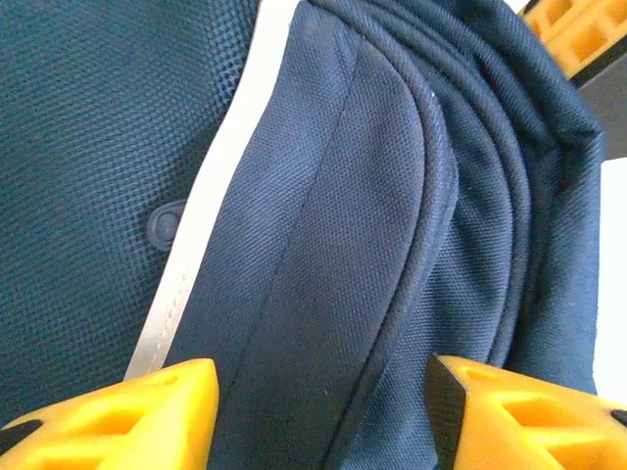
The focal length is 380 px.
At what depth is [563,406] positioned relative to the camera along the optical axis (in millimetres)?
66

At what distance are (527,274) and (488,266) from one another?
0.033 ft

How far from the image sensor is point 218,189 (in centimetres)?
10.4

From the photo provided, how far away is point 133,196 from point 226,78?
0.140 ft

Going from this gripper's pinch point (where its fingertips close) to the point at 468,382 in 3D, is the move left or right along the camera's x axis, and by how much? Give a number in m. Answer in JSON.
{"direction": "right", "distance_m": 0.028}

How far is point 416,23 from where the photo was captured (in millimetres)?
106

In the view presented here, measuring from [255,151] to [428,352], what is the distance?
0.074 meters

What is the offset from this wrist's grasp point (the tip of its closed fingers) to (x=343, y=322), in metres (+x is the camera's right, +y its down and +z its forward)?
(0.005, -0.012, 0.005)

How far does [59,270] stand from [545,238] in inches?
5.30

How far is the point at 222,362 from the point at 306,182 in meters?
0.056

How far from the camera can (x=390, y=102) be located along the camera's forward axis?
0.097m

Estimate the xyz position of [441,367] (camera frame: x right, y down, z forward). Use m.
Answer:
(0.027, 0.029, 0.084)

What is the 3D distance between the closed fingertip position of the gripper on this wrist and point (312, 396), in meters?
0.013

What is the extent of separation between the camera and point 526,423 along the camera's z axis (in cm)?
7.2

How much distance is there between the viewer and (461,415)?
73mm

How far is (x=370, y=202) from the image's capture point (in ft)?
0.323

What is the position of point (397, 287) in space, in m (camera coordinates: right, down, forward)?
(0.020, 0.013, 0.094)

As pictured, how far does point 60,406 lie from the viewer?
68 millimetres

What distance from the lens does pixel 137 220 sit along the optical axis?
10.9cm

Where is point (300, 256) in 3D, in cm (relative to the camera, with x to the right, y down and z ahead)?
(-0.5, 0.6, 10.5)

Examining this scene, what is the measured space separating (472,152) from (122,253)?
0.102 m
